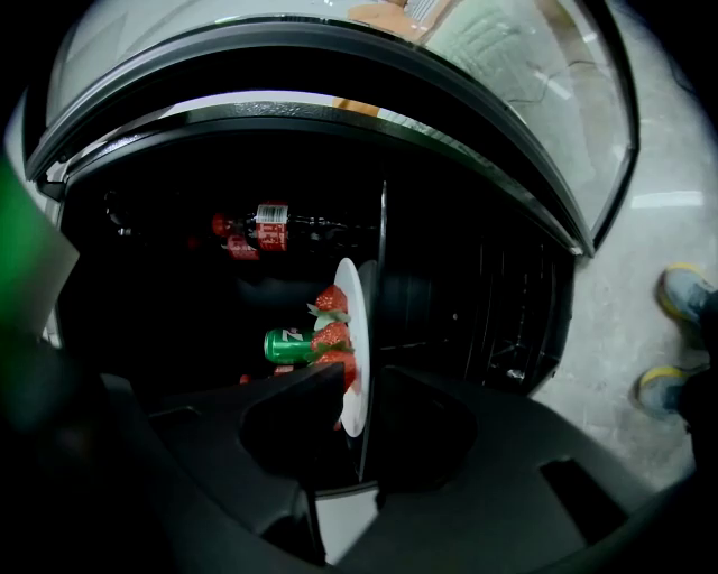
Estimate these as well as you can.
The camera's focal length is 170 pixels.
> Using depth, how far is the point at x=392, y=280 from the point at x=389, y=293?
Roughly 34 mm in a straight line.
> I'd like the distance from the camera to the point at x=237, y=252.
207 mm.
> what depth is the point at x=272, y=368 at
Somewhere near 260 mm.
> What's the distance from my viewpoint to the point at x=392, y=280?
445 mm or so.
> What distance is the point at x=276, y=222 from the camera at?
The camera is 157 mm from the point at x=276, y=222.
> How far does the point at x=389, y=293 lie from the point of view of this shot?
About 448 mm.
> Could you estimate how far the point at x=245, y=257 is from the camera?
Close to 216 mm.
